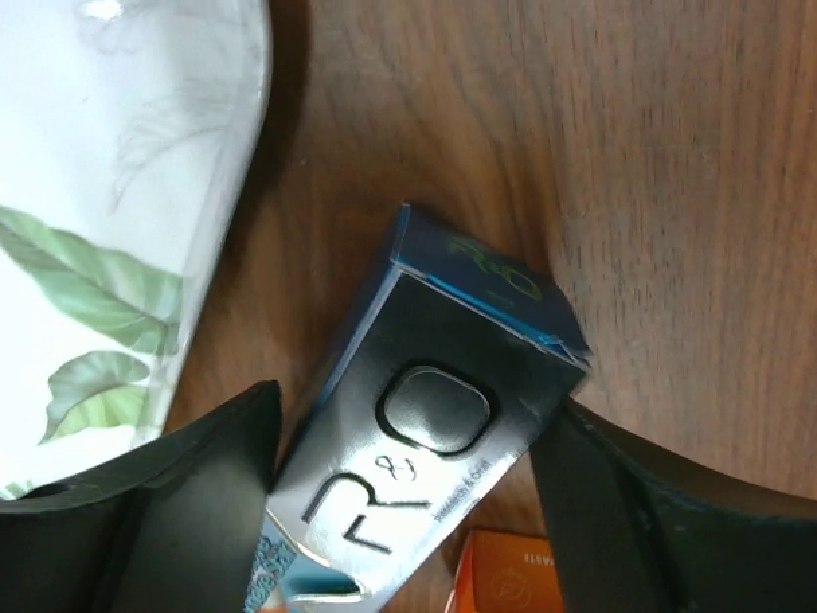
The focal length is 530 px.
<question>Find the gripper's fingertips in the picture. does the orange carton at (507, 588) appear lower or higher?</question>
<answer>lower</answer>
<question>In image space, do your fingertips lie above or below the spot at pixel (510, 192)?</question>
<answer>below</answer>
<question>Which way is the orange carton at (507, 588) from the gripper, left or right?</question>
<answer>right</answer>
